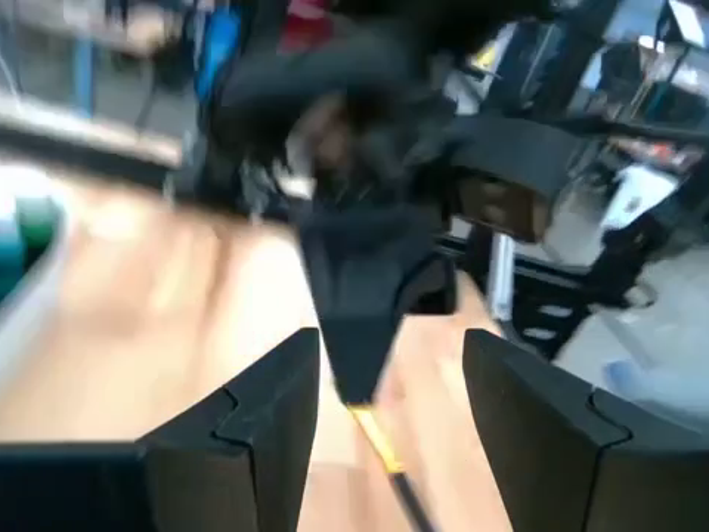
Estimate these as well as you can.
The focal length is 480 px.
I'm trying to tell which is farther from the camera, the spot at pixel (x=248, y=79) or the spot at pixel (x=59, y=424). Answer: spot at pixel (x=59, y=424)
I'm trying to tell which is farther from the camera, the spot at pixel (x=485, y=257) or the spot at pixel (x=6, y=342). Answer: spot at pixel (x=485, y=257)
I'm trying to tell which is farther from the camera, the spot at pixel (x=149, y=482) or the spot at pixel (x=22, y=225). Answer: spot at pixel (x=22, y=225)
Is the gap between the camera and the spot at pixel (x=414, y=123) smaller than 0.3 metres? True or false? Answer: True.
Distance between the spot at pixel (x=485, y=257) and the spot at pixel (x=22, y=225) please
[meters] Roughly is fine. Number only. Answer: 0.53
